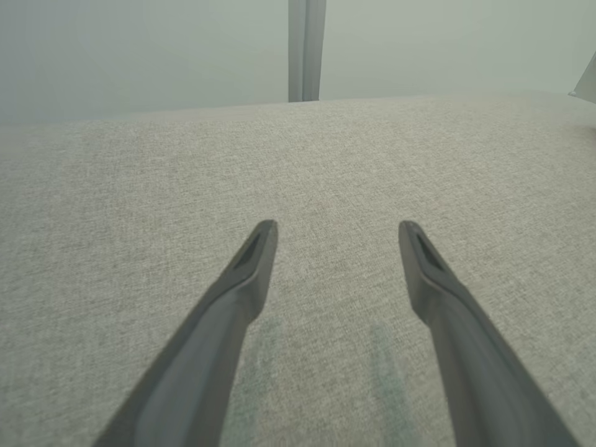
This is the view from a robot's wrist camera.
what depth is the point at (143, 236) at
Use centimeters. 17.0 centimeters
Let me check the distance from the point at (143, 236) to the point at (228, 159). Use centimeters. 8.7 centimeters
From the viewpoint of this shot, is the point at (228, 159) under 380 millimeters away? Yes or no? yes
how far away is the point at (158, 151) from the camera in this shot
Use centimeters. 23.8 centimeters
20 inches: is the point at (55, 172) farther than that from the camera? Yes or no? no
